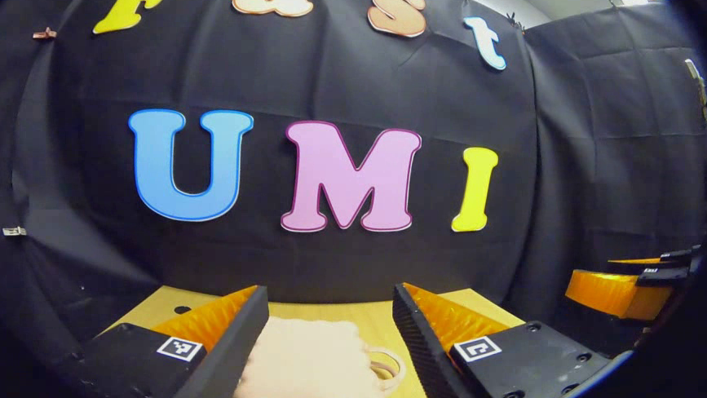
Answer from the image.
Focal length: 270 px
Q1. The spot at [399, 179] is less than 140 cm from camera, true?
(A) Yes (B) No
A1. (A)

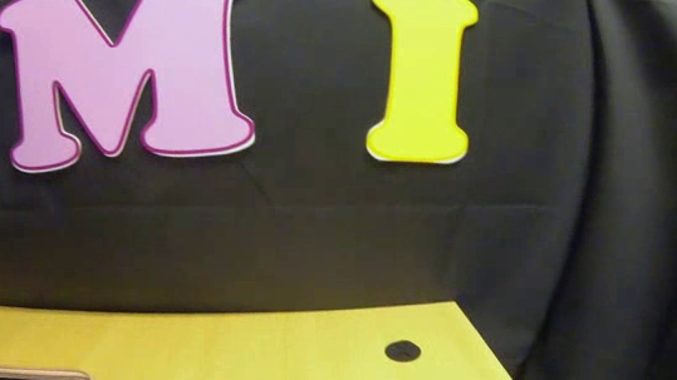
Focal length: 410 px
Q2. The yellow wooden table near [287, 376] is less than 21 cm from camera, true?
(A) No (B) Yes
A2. (A)

